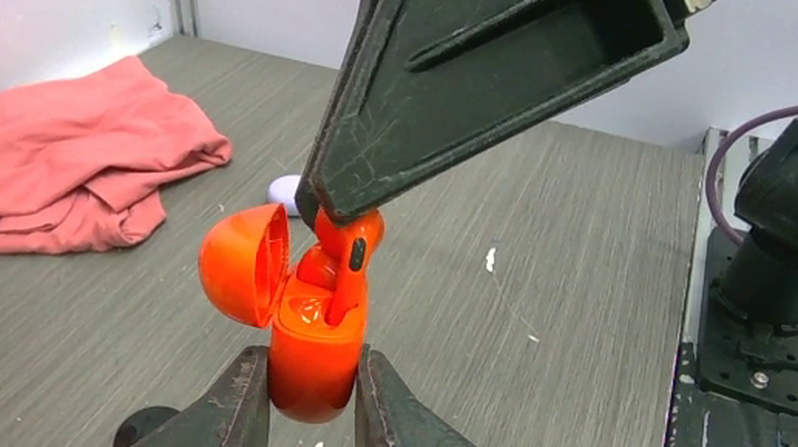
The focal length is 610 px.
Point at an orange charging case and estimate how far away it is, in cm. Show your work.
Location: (312, 301)
Endpoints: (205, 291), (366, 321)
Apparent span = sqrt((366 - 205)^2 + (321 - 291)^2) = 164 px
True span: about 3.5 cm
Depth = focal length * true span / apparent span = 610 * 3.5 / 164 = 13.0 cm
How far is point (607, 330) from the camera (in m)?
0.45
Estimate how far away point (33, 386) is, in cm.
41.1
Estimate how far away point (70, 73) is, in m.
0.77
